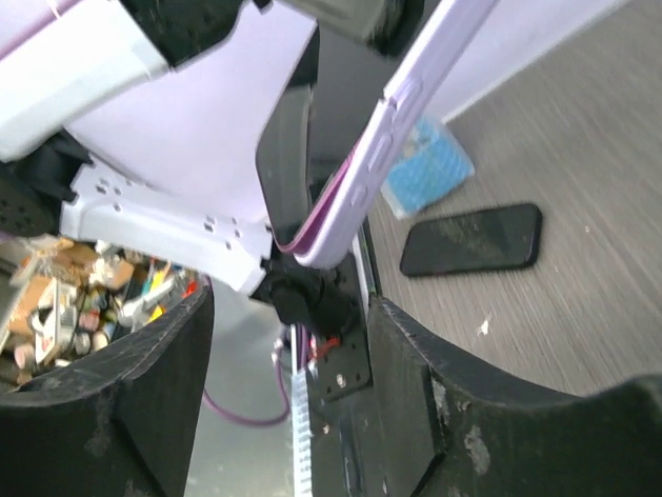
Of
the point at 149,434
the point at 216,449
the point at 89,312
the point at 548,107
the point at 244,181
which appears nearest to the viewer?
the point at 149,434

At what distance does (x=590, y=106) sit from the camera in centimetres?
50.4

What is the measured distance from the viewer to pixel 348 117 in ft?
0.437

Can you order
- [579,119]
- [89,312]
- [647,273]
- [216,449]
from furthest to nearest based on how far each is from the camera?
[89,312]
[216,449]
[579,119]
[647,273]

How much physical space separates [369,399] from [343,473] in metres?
0.076

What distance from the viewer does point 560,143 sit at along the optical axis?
0.503m

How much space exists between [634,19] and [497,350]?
40.9cm

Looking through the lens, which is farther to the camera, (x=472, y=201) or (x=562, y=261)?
(x=472, y=201)

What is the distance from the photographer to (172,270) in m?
0.917

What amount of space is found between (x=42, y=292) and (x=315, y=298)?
297.8 centimetres

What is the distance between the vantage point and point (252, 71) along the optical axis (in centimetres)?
65.4

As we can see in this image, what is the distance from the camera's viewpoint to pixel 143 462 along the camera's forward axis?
8.0 cm

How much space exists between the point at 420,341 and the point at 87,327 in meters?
2.973

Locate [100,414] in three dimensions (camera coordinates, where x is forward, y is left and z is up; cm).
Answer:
(6.2, 3.3, -2.4)

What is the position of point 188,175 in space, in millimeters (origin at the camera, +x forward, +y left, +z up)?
(766, 245, 126)

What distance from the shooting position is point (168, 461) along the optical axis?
9.6 centimetres

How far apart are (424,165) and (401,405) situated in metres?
0.472

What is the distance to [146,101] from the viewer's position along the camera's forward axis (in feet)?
2.186

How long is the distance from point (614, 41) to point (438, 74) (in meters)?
0.544

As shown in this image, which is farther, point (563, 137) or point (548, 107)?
point (548, 107)

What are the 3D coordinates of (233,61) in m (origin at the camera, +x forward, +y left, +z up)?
(0.641, 0.141, 0.267)

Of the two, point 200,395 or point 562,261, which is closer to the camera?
point 200,395

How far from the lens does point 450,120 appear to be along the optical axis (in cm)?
64.9
